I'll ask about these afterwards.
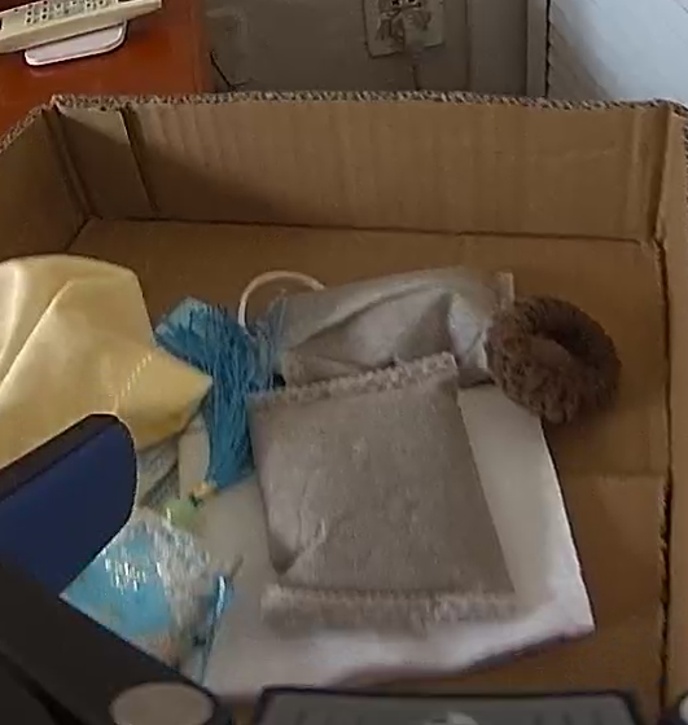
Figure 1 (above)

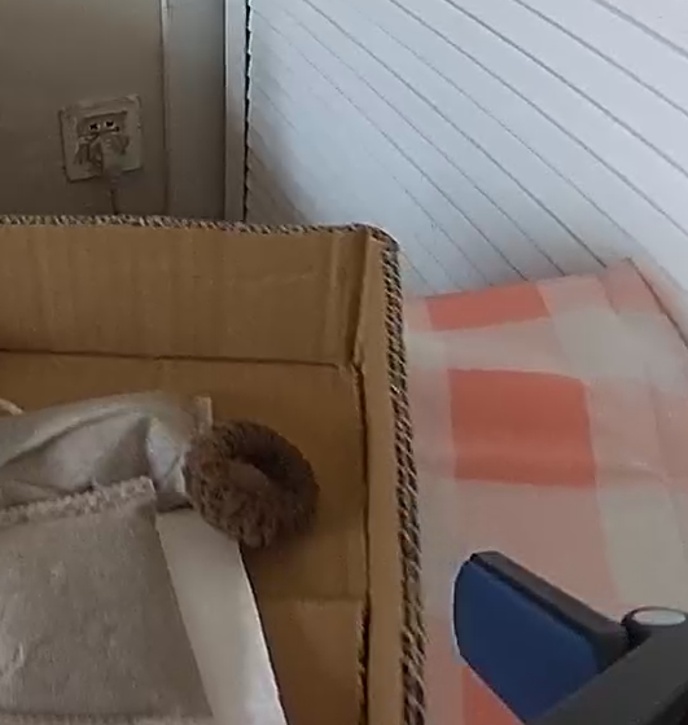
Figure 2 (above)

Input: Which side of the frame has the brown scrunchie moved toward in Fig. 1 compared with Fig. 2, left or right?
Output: right
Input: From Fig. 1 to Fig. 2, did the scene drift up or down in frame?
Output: down
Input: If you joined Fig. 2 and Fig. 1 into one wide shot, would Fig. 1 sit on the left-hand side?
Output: yes
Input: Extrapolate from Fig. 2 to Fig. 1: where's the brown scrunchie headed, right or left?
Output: right
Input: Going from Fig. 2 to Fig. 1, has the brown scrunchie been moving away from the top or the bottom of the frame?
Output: the bottom
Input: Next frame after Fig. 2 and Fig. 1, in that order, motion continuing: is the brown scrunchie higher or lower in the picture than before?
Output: higher
